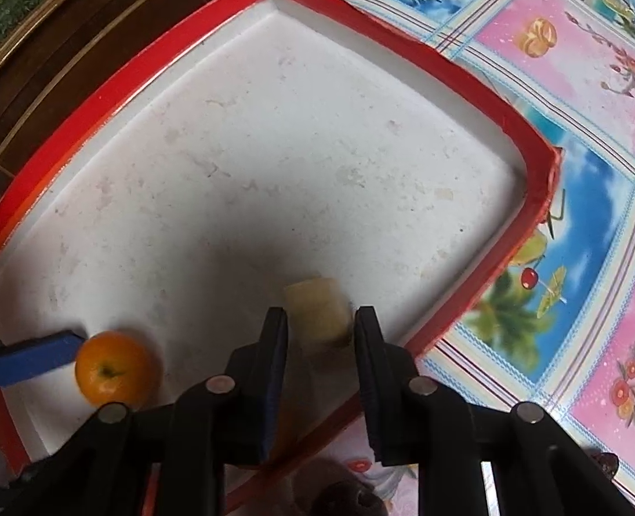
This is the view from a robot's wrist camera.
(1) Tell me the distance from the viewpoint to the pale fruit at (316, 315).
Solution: 11.4 cm
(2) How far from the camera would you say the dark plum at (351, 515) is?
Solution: 9.9 cm
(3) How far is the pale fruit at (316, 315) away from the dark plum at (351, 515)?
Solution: 7.3 cm
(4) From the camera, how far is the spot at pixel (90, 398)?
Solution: 12.2 cm
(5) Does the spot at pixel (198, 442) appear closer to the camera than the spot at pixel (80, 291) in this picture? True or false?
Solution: true
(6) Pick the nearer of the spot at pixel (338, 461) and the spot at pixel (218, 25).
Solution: the spot at pixel (338, 461)
